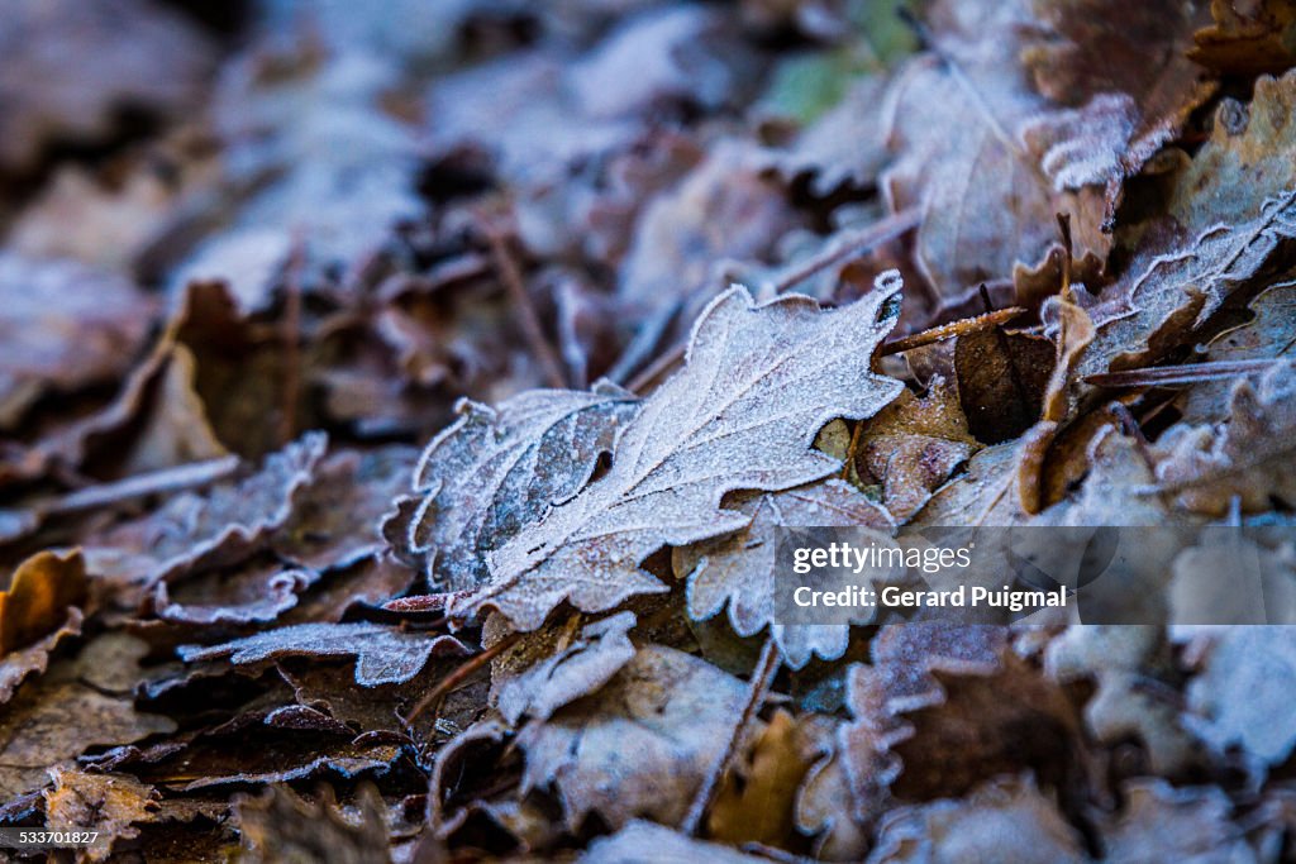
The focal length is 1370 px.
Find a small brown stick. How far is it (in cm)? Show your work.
Position in the image: (291, 340)
Edge pixels: (286, 442), (298, 232)
Apparent size = sqrt((298 - 286)^2 + (442 - 232)^2) = 210 px
Actual size: about 3.9 cm
Depth = focal length * actual size / apparent size = 1370 * 3.9 / 210 = 25.4 cm
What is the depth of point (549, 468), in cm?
18.6
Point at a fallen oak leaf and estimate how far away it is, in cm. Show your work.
Position in the image: (701, 448)
Edge pixels: (456, 615), (900, 285)
Apparent size = sqrt((900 - 456)^2 + (615 - 285)^2) = 553 px
Actual size: about 7.1 cm
Depth = focal length * actual size / apparent size = 1370 * 7.1 / 553 = 17.6 cm
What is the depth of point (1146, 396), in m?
0.17
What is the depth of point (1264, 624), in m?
0.15
